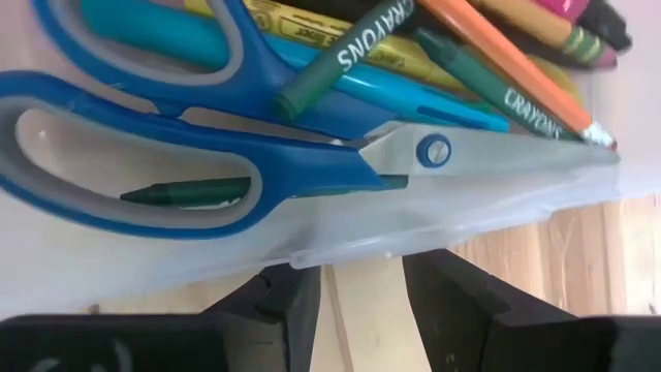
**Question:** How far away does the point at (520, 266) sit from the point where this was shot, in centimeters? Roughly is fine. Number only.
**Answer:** 14

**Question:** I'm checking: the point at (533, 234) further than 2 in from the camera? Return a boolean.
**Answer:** true

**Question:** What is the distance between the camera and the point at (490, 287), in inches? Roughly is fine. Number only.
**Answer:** 3

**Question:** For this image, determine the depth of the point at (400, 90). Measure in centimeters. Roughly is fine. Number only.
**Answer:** 9

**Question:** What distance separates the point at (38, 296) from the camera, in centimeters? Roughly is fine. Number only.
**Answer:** 10

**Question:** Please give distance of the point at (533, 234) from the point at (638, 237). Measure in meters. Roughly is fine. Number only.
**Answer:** 0.05

